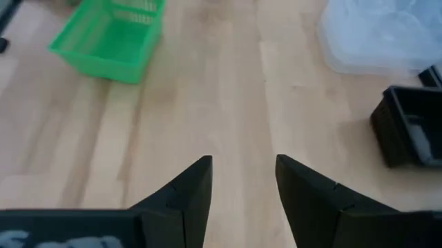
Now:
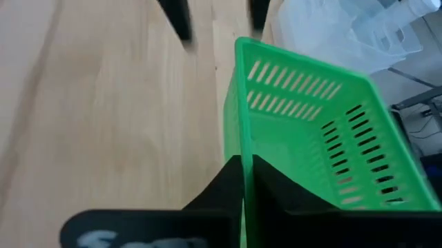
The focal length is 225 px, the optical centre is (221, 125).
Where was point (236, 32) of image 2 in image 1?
[281, 47]
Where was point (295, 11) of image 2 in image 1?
[335, 16]
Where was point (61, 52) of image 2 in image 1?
[151, 88]
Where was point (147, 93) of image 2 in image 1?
[210, 109]
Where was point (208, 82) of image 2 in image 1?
[259, 93]
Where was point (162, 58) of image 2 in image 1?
[220, 81]
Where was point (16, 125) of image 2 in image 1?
[130, 139]
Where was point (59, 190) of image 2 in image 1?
[156, 181]
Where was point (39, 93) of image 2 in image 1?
[140, 117]
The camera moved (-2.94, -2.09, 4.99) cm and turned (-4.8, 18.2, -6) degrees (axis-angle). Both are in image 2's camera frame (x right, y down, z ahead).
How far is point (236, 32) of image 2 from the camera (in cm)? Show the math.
Same point in image 1: (281, 47)
Lens distortion: small
Without the rotation = (281, 47) rotated by (4.8, -18.2, 6) degrees = (218, 32)
Parallax in x = 218 - 236 = -18 px
Pixels from centre = 218 - 221 = -3 px
Depth = (focal length * move right - pixels from centre * move ahead) / parallax = (225 * (-2.94) - (-3) * 4.99) / (-18) = (-661.5 - (-14.97)) / (-18) = -646.53 / (-18) = 35.9 cm
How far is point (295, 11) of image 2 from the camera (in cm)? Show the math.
Same point in image 1: (335, 16)
Lens distortion: small
Without the rotation = (335, 16) rotated by (4.8, -18.2, 6) degrees = (269, 13)
Parallax in x = 269 - 295 = -26 px
Pixels from centre = 269 - 221 = 48 px
Depth = (focal length * move right - pixels from centre * move ahead) / parallax = (225 * (-2.94) - 48 * 4.99) / (-26) = (-661.5 - 239.52) / (-26) = -901.02 / (-26) = 34.7 cm
